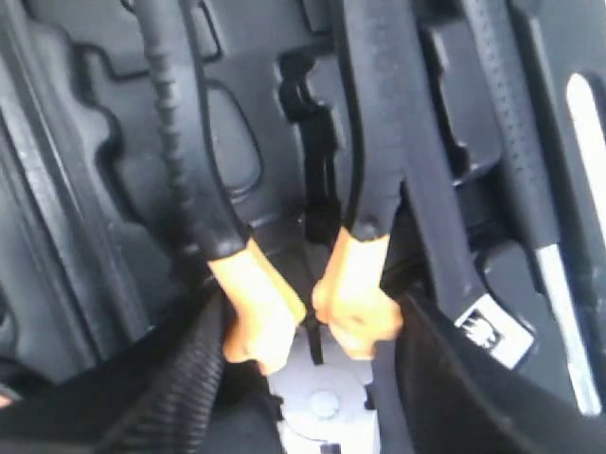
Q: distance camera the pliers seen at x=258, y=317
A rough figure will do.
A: ~11 cm.
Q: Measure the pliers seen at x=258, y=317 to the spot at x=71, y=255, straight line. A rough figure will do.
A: ~5 cm.
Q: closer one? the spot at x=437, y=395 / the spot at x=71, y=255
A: The spot at x=437, y=395.
